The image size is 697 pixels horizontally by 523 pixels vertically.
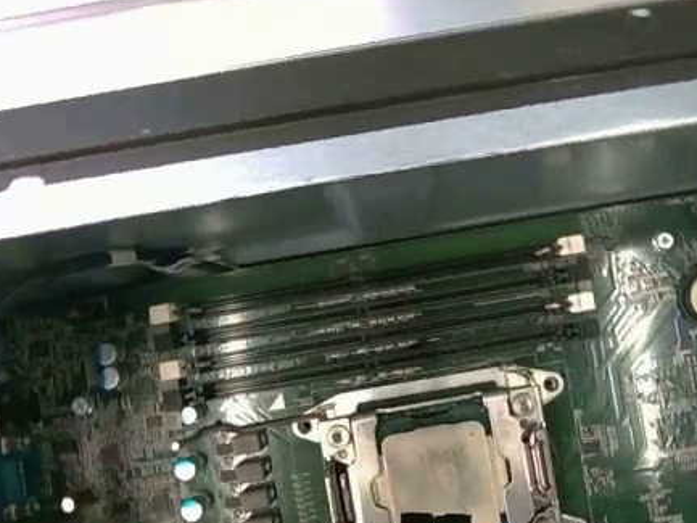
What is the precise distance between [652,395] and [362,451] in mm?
111

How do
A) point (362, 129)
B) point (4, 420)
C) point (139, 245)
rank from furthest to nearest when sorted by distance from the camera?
point (4, 420) > point (139, 245) > point (362, 129)

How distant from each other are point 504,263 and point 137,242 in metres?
0.128

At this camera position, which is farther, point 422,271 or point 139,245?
point 422,271

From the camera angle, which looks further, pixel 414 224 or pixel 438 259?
pixel 438 259

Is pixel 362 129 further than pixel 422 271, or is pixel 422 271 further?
pixel 422 271

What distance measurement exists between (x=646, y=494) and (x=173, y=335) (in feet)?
0.604

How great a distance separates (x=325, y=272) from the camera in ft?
0.796

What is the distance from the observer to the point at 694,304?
227 mm

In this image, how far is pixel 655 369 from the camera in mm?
231

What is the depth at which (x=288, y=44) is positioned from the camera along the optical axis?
0.280 meters

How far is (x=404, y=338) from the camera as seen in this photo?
238 mm

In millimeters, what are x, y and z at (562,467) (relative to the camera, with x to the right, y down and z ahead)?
(80, 77, 231)

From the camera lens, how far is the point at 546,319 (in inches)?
9.22

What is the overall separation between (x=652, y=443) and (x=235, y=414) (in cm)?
15.8

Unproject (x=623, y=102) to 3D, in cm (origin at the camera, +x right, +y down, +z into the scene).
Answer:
(4.1, -2.4, 9.3)

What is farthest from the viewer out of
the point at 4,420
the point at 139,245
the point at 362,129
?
the point at 4,420

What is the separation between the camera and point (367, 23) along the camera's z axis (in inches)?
10.97

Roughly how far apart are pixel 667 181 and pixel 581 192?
0.097 ft

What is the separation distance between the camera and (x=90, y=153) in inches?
3.85

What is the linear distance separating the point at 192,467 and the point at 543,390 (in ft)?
0.434

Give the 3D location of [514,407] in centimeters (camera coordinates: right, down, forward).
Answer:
(6.1, 5.4, 22.8)

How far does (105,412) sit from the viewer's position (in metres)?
0.245
